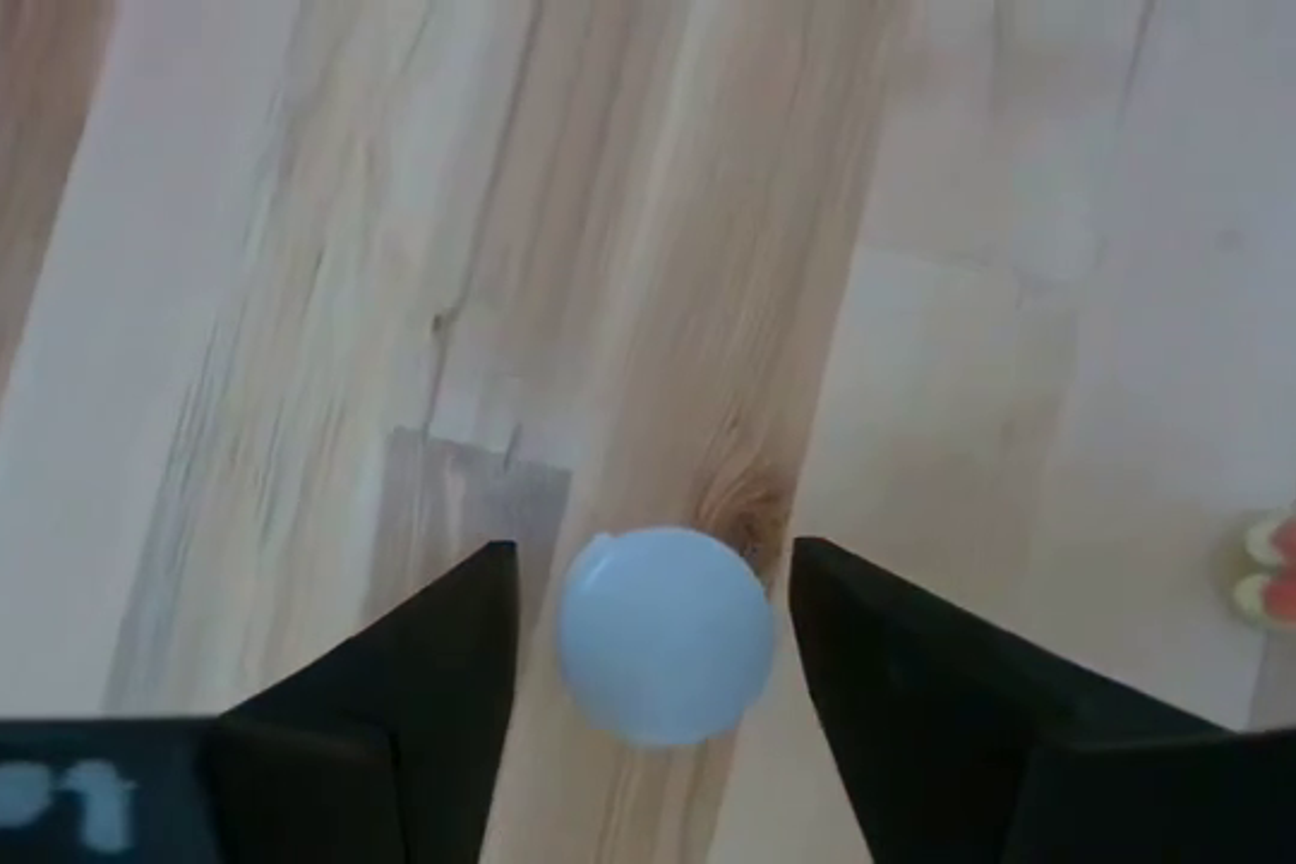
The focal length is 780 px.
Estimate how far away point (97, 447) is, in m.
0.169
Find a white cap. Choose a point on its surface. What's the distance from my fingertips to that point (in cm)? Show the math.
Where the fingertips would meet: at (663, 575), depth ≈ 11.0 cm
White cap: at (663, 634), depth ≈ 9.3 cm
Forward = object depth - fingertip depth = 9.3 - 11.0 = -1.7 cm
Right of the fingertips ≈ -0.2 cm
Down from the fingertips ≈ 0.4 cm
Total distance = √(forward² + right² + down²) = √((-1.7)² + (-0.2)² + 0.4²) = 1.8 cm
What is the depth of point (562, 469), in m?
0.158
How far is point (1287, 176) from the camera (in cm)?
14.8
